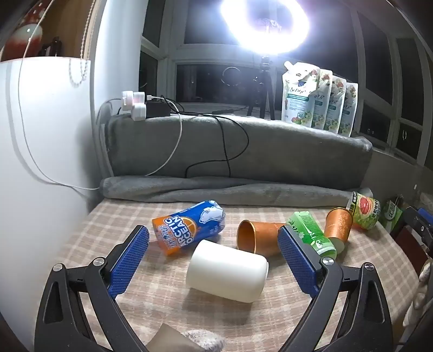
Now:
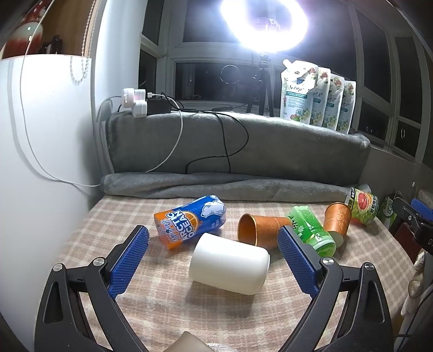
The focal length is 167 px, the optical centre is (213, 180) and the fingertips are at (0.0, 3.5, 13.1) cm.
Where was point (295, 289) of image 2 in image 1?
[294, 297]
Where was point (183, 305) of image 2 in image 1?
[181, 311]
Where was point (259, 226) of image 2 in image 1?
[259, 233]
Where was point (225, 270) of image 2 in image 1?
[223, 278]
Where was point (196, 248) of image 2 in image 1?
[193, 254]
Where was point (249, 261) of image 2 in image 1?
[248, 269]
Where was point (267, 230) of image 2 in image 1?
[266, 237]
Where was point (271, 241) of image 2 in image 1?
[270, 248]
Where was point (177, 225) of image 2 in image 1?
[174, 231]
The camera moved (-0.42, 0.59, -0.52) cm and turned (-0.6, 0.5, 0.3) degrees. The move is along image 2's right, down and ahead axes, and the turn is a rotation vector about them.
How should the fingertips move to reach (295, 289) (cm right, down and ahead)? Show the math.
Match in image 1: (294, 297)
Lens distortion: too large to triangulate
Depth by eye: about 19.4 cm
Right of the camera: about 12.8 cm
Down from the camera: about 17.1 cm
Offset = (right, down, depth) - fingertips = (12.8, 17.1, 19.4) - (0.0, 3.5, 13.1) = (12.8, 13.6, 6.3) cm
Between the fingers? no
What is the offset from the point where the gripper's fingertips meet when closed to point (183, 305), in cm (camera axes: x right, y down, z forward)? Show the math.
Match in image 1: (181, 311)
Lens distortion: too large to triangulate
Depth by eye: about 17.6 cm
Right of the camera: about -4.0 cm
Down from the camera: about 16.9 cm
Offset = (right, down, depth) - fingertips = (-4.0, 16.9, 17.6) - (0.0, 3.5, 13.1) = (-4.0, 13.4, 4.5) cm
Between the fingers? no
